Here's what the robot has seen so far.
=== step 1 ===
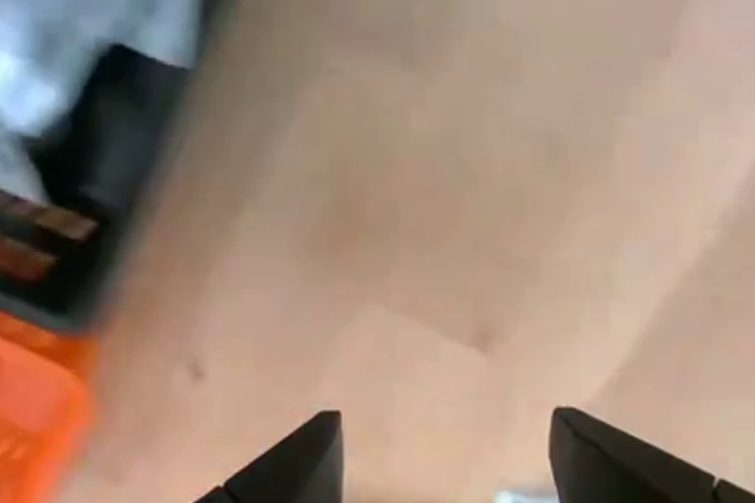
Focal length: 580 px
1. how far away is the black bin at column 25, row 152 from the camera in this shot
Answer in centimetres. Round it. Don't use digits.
Fourteen centimetres
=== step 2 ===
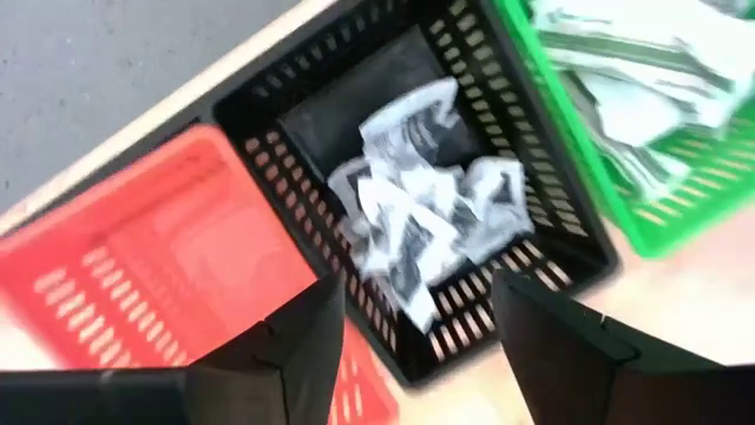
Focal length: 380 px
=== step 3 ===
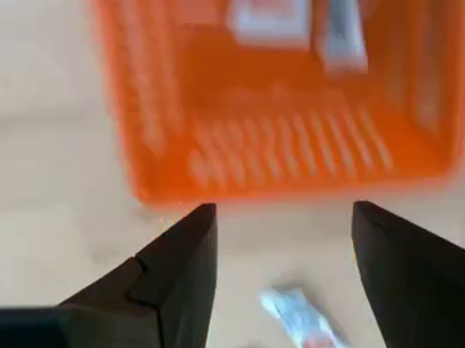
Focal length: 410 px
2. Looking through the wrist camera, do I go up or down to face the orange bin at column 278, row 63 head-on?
Up
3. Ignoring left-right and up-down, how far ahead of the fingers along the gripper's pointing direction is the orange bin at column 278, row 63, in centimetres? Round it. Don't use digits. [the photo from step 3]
Eight centimetres
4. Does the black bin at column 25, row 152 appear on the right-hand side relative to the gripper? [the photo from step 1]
No
